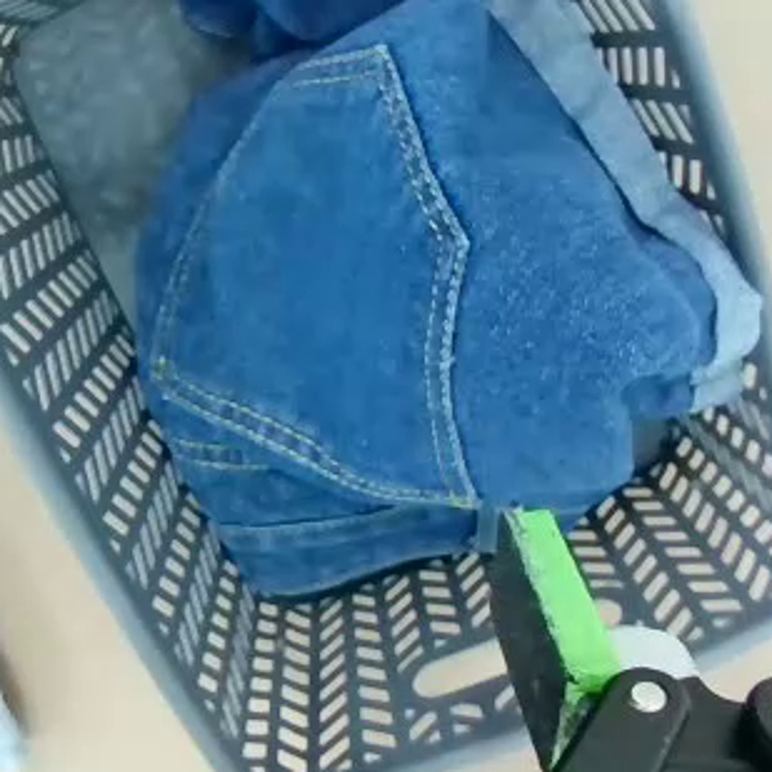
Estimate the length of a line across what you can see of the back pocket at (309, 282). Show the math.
True span ≈ 13.2 cm
Edge pixels: (307, 61), (311, 474)
Apparent span = sqrt((311 - 307)^2 + (474 - 61)^2) = 413 px
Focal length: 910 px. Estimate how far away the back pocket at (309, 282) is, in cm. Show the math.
Depth = focal length * true span / apparent span = 910 * 13.2 / 413 = 29.1 cm
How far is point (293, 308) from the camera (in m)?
0.278
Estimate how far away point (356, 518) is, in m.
0.346
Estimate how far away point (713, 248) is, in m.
0.242
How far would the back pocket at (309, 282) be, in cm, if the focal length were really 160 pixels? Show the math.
Depth = focal length * true span / apparent span = 160 * 13.2 / 413 = 5.1 cm
